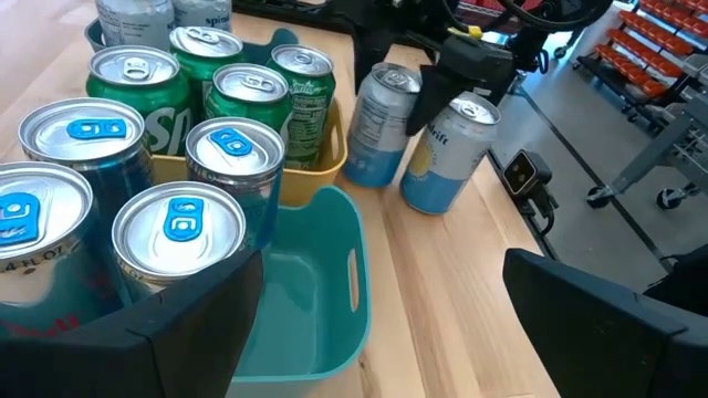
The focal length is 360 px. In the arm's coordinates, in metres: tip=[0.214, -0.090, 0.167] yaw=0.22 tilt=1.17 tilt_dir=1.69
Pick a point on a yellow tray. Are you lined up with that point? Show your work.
Yellow tray: at (303, 181)
Going straight down, the gripper lands: below the picture
Offset right in the picture ≈ -0.029 m
Offset up in the picture ≈ 0.156 m
Picture right, in the arm's axes = (cos(yaw), sin(yaw)) = (cos(0.22), sin(0.22)) = (0.976, 0.218)
Picture up, in the arm's axes = (-sin(yaw), cos(yaw)) = (-0.218, 0.976)
Move = offset right × picture right + offset up × picture up = -0.029 × (0.976, 0.218) + 0.156 × (-0.218, 0.976) = (-0.062, 0.146) m
New position = tip + move = (0.214, -0.090) + (-0.062, 0.146) = (0.152, 0.056) m
Length of the move = √((-0.062)² + 0.146²) = 0.159 m
Lined up (within 0.02 m)? 0.159 ≥ 0.02, so no
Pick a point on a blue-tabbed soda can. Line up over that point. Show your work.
Blue-tabbed soda can: at (458, 136)
Going straight down, the gripper lands: below the picture
Offset right in the picture ≈ 0.102 m
Offset up in the picture ≈ 0.213 m
Picture right, in the arm's axes = (cos(yaw), sin(yaw)) = (cos(0.22), sin(0.22)) = (0.976, 0.218)
Picture up, in the arm's axes = (-sin(yaw), cos(yaw)) = (-0.218, 0.976)
Move = offset right × picture right + offset up × picture up = 0.102 × (0.976, 0.218) + 0.213 × (-0.218, 0.976) = (0.053, 0.230) m
New position = tip + move = (0.214, -0.090) + (0.053, 0.230) = (0.267, 0.140) m
Length of the move = √(0.053² + 0.230²) = 0.236 m
Lined up before the move (within 0.02 m)? 0.236 ≥ 0.02, so no
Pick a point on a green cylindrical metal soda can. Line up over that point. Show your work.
Green cylindrical metal soda can: at (205, 49)
Going straight down, the gripper lands: below the picture
Offset right in the picture ≈ -0.127 m
Offset up in the picture ≈ 0.230 m
Picture right, in the arm's axes = (cos(yaw), sin(yaw)) = (cos(0.22), sin(0.22)) = (0.976, 0.218)
Picture up, in the arm's axes = (-sin(yaw), cos(yaw)) = (-0.218, 0.976)
Move = offset right × picture right + offset up × picture up = -0.127 × (0.976, 0.218) + 0.230 × (-0.218, 0.976) = (-0.174, 0.197) m
New position = tip + move = (0.214, -0.090) + (-0.174, 0.197) = (0.040, 0.107) m
Length of the move = √((-0.174)² + 0.197²) = 0.263 m
Lined up before the move (within 0.02 m)? 0.263 ≥ 0.02, so no
